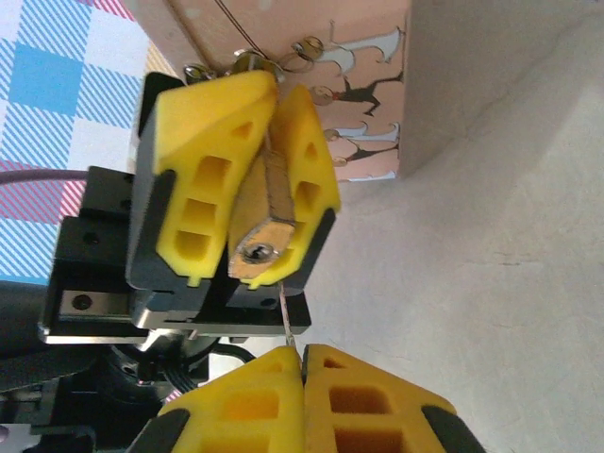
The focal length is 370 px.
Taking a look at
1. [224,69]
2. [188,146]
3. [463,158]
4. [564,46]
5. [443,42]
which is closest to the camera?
[188,146]

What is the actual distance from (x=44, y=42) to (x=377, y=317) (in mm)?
635

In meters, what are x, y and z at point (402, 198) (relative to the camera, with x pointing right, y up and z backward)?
(0.065, 0.018, -0.231)

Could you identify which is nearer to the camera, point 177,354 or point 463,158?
point 177,354

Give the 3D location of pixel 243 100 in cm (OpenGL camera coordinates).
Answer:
(-1.4, 3.3, -9.7)

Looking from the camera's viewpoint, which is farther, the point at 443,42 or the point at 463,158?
the point at 443,42

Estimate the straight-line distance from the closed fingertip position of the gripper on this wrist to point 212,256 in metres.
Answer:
0.043

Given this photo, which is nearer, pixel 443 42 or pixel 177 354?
pixel 177 354

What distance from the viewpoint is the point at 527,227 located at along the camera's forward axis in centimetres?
15.7

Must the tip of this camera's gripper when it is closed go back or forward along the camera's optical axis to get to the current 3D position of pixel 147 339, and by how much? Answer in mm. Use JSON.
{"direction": "forward", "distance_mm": 44}

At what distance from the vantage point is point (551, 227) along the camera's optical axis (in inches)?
5.83

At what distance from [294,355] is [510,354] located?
11.8 centimetres

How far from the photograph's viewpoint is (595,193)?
13.6cm

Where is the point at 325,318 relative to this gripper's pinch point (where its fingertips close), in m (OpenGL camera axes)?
(0.020, -0.037, -0.201)

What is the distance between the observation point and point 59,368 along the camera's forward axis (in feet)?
0.559

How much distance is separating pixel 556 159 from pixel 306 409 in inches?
5.85

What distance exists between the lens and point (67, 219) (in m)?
0.135

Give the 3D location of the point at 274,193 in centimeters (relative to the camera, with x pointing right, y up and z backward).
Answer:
(-0.6, 0.9, -9.6)

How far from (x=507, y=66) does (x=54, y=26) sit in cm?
64.8

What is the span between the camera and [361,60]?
12.3 centimetres

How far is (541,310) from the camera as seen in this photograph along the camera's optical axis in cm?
14.7

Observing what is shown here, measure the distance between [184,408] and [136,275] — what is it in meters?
0.054

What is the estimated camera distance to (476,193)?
7.20 inches

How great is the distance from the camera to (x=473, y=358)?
171 millimetres

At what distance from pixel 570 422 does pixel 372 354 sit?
0.380ft

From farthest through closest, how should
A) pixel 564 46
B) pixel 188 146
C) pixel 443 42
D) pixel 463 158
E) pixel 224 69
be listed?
pixel 443 42, pixel 463 158, pixel 564 46, pixel 224 69, pixel 188 146

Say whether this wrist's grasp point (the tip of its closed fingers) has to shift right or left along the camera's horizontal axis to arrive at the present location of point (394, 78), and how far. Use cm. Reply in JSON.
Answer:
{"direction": "right", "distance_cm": 3.2}
